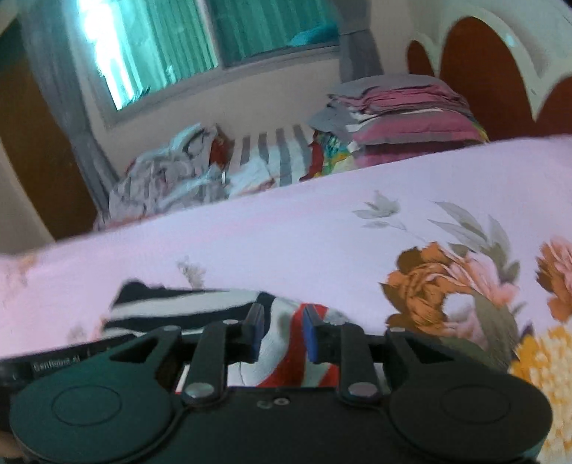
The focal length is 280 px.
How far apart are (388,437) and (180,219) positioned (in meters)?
0.412

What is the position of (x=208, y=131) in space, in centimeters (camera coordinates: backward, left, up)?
(-131.9, 39.5, 52.4)

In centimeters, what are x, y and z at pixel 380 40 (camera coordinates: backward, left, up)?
(-129.1, -56.2, 115.5)

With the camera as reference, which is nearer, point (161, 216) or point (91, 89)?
point (161, 216)

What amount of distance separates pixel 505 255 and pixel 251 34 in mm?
1827

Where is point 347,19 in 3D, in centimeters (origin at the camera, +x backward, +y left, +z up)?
(-119.7, -35.0, 121.7)

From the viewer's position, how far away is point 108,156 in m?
1.596

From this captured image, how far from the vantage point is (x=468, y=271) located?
21.2 centimetres

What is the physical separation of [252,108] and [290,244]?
1.479m

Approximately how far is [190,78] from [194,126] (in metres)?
0.435

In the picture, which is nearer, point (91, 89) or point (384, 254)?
point (384, 254)

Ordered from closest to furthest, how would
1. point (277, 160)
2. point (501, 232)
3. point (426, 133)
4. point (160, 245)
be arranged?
1. point (501, 232)
2. point (160, 245)
3. point (426, 133)
4. point (277, 160)

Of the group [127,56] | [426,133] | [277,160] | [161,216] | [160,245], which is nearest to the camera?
[160,245]

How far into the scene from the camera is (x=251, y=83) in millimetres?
1469

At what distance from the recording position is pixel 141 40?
1.312 m

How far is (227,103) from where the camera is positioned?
152.0 cm

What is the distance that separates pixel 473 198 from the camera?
0.920 feet

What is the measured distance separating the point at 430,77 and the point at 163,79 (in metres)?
1.566

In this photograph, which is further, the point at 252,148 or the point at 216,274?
the point at 252,148

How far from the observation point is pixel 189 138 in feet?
4.165

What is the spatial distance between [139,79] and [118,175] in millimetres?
696

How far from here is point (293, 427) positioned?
0.044 metres

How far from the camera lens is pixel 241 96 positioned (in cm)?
150.6
